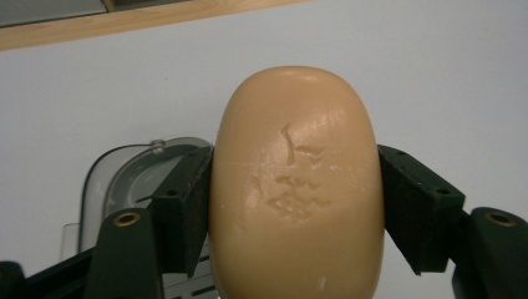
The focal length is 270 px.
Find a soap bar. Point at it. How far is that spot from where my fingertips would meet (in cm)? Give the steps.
Where the fingertips would meet: at (288, 154), depth ≈ 11.2 cm
Soap bar: at (295, 199), depth ≈ 7.3 cm
Ahead = object depth − fingertip depth = 7.3 − 11.2 = -3.9 cm
Right of the fingertips ≈ -0.1 cm
Down from the fingertips ≈ 1.2 cm
Total distance = √(ahead² + right² + down²) = √((-3.9)² + (-0.1)² + 1.2²) = 4.1 cm
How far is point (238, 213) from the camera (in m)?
0.074
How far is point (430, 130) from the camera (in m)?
0.266
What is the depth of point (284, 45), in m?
0.319
